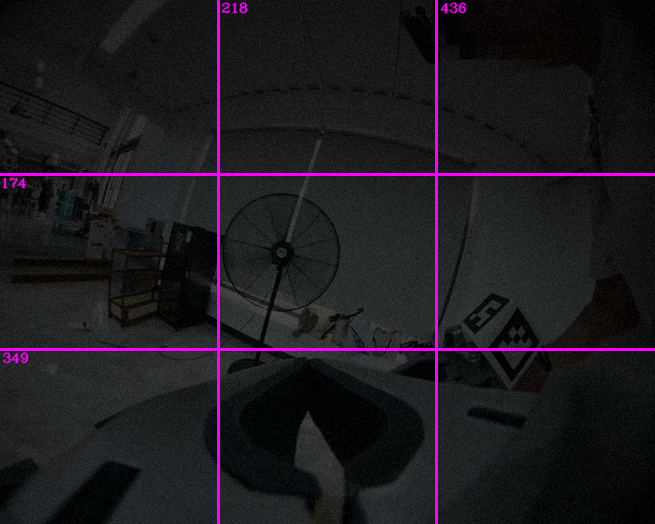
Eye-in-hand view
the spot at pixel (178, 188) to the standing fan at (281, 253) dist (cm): 222
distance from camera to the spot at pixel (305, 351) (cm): 161
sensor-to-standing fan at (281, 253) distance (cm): 116
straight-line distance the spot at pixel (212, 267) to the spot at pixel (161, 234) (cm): 123
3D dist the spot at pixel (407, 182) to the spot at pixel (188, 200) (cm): 292
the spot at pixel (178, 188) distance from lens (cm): 197
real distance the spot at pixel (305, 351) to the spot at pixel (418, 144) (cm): 246
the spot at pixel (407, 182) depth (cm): 176
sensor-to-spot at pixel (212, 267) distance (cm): 172
